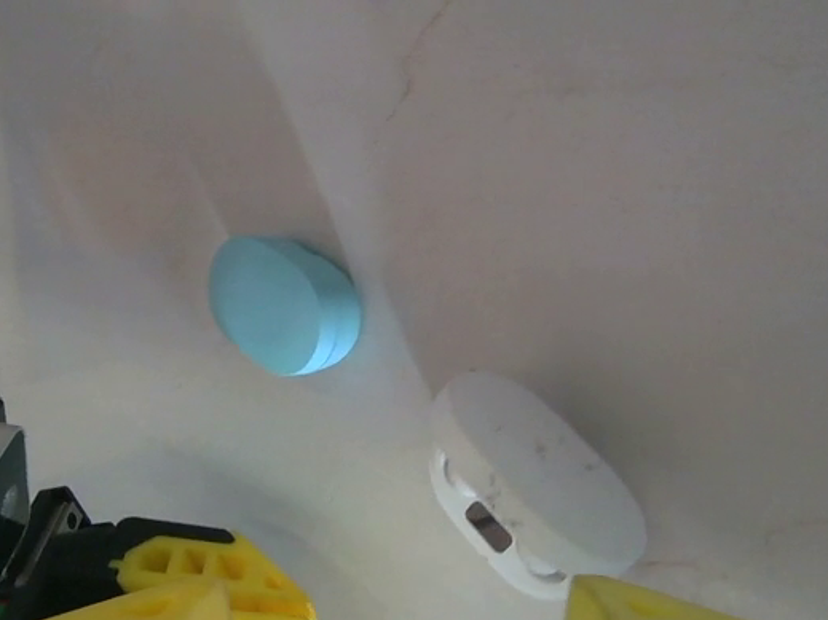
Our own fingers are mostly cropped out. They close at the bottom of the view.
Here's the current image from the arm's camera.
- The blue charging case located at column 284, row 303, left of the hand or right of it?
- left
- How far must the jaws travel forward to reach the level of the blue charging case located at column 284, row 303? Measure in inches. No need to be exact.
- 5 in
